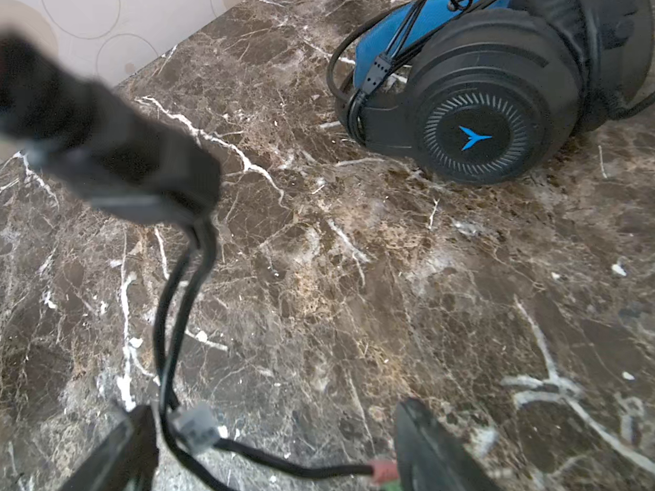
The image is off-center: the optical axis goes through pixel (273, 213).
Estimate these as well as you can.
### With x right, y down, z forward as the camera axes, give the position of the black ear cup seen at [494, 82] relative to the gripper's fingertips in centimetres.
[11.9, -11.8, 9.9]

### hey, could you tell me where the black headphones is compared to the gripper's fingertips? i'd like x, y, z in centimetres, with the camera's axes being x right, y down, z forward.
[13.4, -13.1, 9.3]

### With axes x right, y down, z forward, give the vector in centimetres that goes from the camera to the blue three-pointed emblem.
[12.2, -4.4, 21.7]

